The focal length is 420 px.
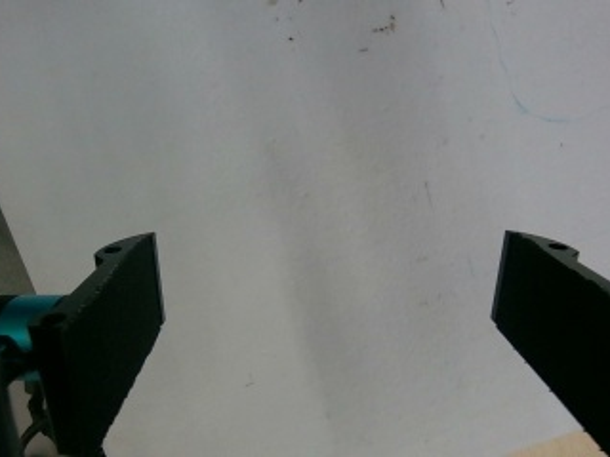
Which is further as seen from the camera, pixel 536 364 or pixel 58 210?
pixel 58 210

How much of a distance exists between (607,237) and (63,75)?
13.17 inches

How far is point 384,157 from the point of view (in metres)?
0.243

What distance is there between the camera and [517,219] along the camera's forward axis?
0.842 ft

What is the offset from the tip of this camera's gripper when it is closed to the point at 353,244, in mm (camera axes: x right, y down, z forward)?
(26, 3, 135)

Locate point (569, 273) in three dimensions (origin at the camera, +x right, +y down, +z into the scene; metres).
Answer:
(0.050, 0.009, 0.082)

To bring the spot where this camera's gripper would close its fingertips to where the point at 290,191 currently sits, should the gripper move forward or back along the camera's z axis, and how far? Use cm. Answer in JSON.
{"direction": "forward", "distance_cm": 12.8}

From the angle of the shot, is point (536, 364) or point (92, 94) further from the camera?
point (92, 94)

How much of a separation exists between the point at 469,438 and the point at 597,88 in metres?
0.229

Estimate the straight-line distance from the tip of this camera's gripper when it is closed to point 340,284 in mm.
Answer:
141

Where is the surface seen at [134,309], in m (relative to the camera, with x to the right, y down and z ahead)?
(-0.037, 0.017, 0.087)

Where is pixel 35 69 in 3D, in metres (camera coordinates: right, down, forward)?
(-0.148, -0.088, 0.219)

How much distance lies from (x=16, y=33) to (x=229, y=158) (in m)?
0.134

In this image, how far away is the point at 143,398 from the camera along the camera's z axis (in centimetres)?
24.8

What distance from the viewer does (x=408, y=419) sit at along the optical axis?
0.266 meters

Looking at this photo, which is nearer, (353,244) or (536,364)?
(536,364)

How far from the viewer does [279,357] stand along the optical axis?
25.2 centimetres

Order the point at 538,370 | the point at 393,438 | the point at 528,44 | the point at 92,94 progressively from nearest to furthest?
the point at 538,370 < the point at 92,94 < the point at 528,44 < the point at 393,438

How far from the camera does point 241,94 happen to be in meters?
0.231

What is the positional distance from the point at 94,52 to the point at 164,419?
0.219 metres

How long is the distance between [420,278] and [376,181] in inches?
2.56

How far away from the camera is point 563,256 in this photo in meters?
0.087

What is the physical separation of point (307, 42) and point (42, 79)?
148mm

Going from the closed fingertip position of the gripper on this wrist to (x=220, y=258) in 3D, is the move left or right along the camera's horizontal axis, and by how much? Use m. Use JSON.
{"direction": "left", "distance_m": 0.053}

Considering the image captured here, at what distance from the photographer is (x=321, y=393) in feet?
0.846

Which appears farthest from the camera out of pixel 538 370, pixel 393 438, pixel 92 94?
pixel 393 438

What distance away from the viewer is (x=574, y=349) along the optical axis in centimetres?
8.0
